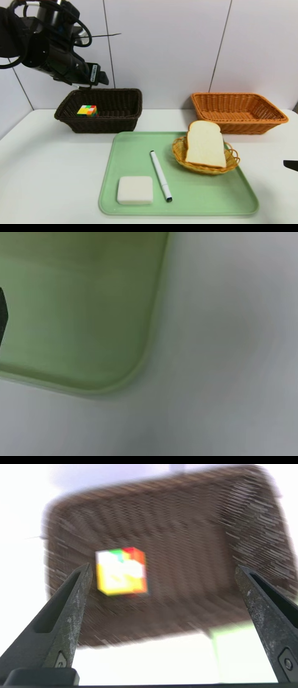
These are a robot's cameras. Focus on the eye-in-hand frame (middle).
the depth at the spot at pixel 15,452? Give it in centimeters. Estimated at 28.4 cm.
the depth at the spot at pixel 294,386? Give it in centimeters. Estimated at 25.8 cm.
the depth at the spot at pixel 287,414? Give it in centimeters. Estimated at 25.7 cm.
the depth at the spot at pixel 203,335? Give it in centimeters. Estimated at 27.1 cm.
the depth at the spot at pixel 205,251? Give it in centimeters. Estimated at 27.6 cm.
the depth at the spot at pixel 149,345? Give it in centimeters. Estimated at 27.5 cm.
